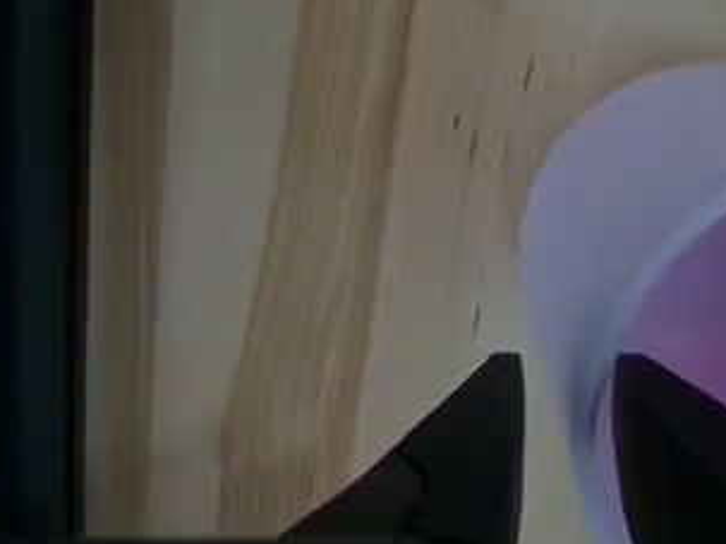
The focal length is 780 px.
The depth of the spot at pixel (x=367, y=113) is 17.3 cm.
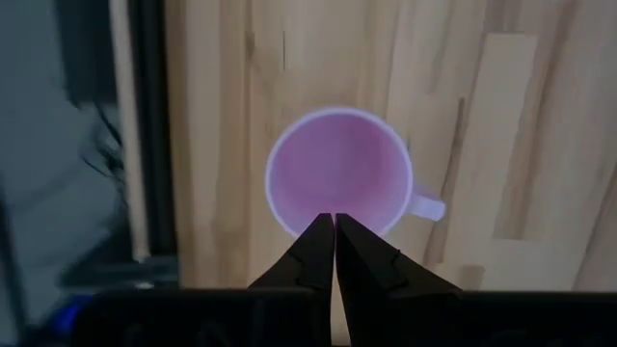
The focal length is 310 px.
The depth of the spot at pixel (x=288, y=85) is 24.7 cm.
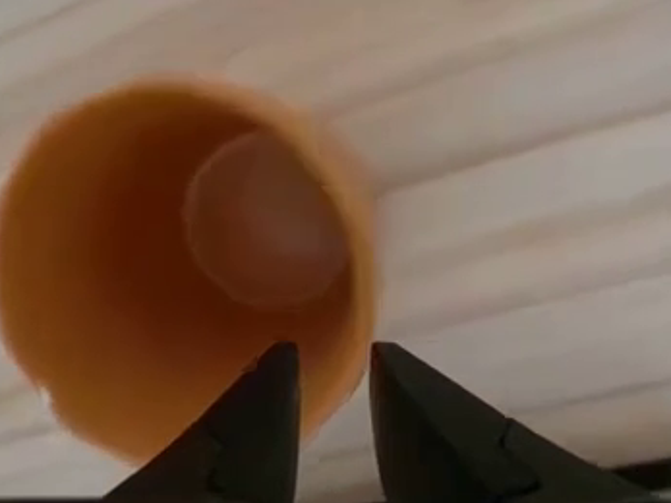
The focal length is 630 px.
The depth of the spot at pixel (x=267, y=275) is 22.7 cm.
